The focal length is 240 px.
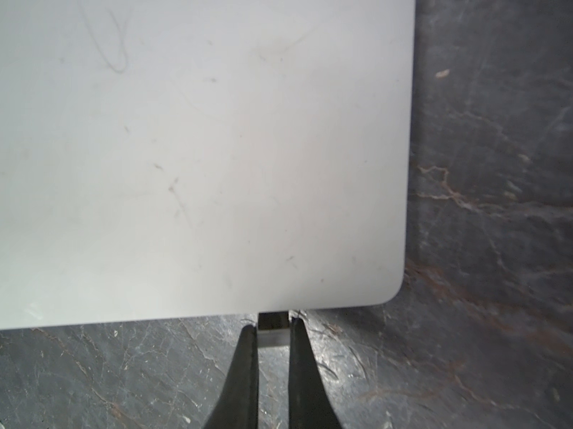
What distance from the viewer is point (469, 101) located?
90 mm

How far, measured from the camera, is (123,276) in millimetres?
84

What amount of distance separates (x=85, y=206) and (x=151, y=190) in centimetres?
2.6

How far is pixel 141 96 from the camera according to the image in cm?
7.5

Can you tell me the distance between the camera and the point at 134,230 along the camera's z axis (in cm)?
8.1

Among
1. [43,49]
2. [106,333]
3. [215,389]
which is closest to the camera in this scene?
[43,49]

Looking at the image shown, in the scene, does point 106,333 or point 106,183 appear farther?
point 106,333

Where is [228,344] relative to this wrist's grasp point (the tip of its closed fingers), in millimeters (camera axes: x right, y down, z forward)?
(-25, 18, 34)

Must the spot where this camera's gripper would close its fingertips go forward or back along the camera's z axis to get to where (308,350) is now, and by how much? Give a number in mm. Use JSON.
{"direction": "back", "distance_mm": 17}

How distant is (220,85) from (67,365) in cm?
24.1

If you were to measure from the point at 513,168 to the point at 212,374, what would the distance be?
0.535ft

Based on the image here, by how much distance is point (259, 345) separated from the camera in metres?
0.092

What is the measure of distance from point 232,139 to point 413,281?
86mm

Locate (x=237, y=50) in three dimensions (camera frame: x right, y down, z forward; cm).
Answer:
(-1.6, -4.9, 7.5)

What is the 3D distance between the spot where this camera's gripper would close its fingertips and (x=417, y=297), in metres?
0.061

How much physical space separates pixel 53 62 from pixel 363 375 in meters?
0.163

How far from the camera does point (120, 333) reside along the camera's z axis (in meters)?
0.157

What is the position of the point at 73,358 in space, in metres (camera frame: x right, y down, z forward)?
(-0.168, 0.105, 0.178)

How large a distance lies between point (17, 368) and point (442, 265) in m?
0.350

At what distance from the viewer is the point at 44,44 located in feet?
0.236

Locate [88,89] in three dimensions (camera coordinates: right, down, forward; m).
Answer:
(-0.067, -0.039, 0.075)

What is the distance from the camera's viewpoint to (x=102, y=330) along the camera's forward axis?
0.163 metres

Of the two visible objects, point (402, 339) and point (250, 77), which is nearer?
point (250, 77)

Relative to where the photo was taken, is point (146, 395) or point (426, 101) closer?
point (426, 101)

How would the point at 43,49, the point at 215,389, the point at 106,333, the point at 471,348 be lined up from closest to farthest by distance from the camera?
1. the point at 43,49
2. the point at 471,348
3. the point at 215,389
4. the point at 106,333

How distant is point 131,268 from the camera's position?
8.3cm

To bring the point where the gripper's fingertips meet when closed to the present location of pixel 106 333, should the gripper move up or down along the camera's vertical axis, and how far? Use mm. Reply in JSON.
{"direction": "down", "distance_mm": 31}
